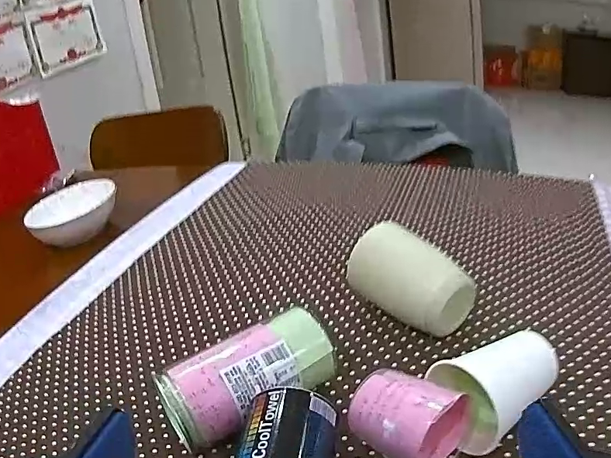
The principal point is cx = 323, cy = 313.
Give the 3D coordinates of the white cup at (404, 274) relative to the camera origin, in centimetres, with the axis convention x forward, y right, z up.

(41.5, 6.8, 0.0)

